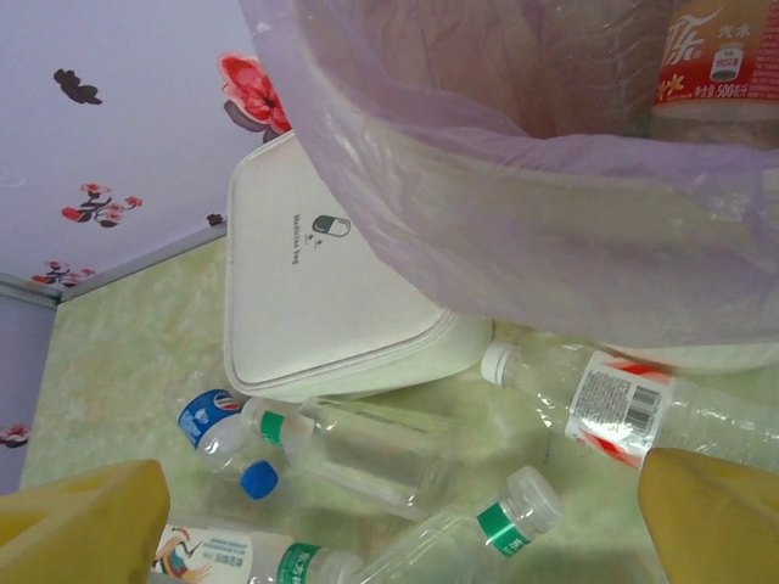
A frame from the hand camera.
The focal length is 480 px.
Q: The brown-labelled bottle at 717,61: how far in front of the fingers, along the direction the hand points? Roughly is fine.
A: about 0.16 metres
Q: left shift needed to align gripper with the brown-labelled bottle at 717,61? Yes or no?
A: no
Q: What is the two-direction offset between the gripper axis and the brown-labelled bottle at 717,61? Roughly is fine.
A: right 0.14 metres / up 0.08 metres
